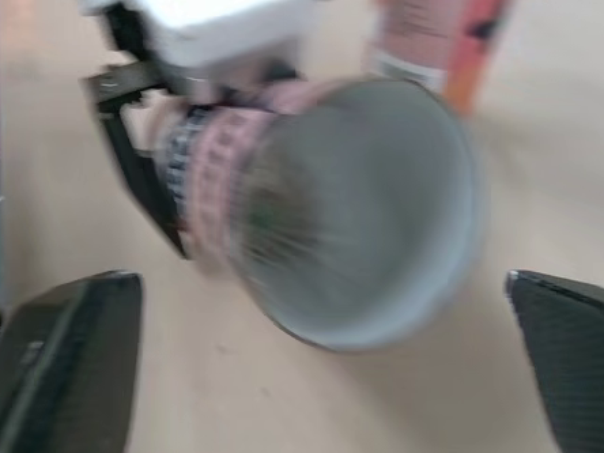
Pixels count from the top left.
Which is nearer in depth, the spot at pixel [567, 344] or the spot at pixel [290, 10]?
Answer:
the spot at pixel [567, 344]
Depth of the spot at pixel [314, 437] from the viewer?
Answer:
approximately 19.8 cm
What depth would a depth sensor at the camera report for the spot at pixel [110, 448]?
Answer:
approximately 7.4 cm
